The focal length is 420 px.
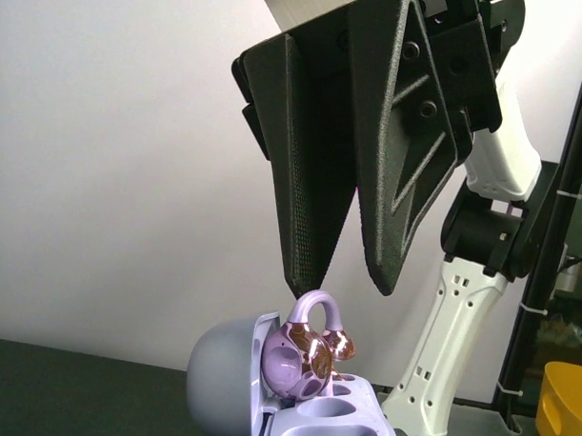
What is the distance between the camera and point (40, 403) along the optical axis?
626 millimetres

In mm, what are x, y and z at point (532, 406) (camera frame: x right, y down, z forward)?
(442, 346, 708)

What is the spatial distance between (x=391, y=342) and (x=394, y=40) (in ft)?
2.289

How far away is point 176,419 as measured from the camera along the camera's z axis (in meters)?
0.620

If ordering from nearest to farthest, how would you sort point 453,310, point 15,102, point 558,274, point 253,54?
point 253,54, point 453,310, point 558,274, point 15,102

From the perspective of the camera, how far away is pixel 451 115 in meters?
0.157

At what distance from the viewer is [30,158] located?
74.6 centimetres

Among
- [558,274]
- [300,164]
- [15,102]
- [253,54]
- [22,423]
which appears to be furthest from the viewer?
[15,102]

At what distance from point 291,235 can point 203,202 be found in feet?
2.027

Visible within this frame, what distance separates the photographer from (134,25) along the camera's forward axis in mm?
684

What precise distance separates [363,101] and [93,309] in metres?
0.781

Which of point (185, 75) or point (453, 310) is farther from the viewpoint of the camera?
point (185, 75)

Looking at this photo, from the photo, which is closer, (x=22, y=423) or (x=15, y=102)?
(x=22, y=423)

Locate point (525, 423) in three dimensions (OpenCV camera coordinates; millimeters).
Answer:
(419, 368, 694)

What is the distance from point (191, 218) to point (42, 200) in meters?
0.263

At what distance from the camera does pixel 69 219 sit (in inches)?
29.73

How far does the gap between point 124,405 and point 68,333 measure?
0.744ft

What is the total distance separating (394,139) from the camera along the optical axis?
0.129 m

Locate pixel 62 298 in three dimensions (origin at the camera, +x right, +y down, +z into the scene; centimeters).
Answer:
(-40.9, 14.5, 78.0)

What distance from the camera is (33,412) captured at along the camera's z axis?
60.4 cm

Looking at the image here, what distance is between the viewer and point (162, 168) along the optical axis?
719 millimetres

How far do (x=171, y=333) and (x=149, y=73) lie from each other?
0.449 metres

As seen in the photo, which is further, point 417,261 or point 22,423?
point 417,261
